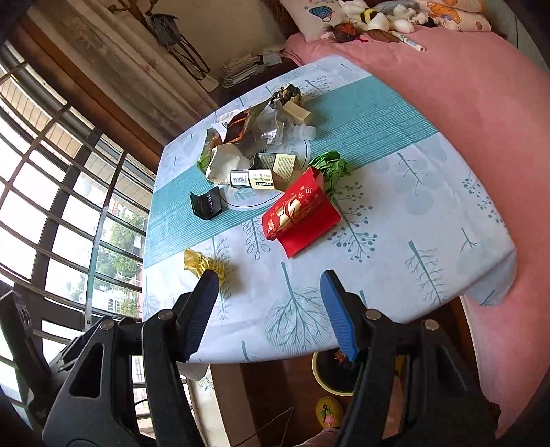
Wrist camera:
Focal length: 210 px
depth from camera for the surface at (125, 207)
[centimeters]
Close to 72 centimeters.

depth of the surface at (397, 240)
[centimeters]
Roughly 23 centimeters.

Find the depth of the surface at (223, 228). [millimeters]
363 millimeters or so.

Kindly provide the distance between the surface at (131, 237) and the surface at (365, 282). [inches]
roughly 32 inches

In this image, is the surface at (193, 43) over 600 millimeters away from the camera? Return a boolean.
true

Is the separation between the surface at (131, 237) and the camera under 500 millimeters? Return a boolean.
false

